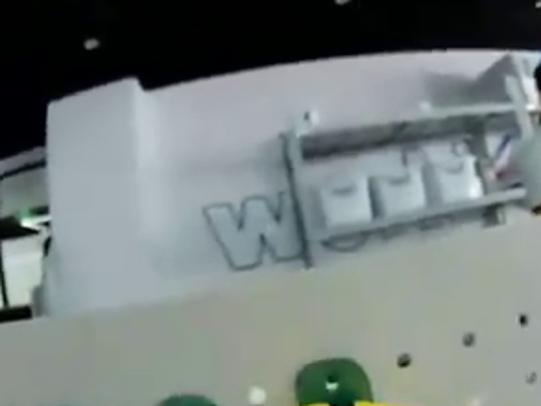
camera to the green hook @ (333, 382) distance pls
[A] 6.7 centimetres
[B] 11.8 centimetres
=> [B]
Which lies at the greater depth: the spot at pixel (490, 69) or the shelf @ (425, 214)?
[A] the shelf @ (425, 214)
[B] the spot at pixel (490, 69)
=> [B]
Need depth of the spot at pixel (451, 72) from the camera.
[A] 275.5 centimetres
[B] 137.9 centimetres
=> [A]
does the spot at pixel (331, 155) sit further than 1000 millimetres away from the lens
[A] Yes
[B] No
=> [A]
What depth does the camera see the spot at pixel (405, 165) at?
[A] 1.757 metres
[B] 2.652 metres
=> [B]
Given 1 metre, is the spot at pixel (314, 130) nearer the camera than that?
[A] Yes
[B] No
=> [B]
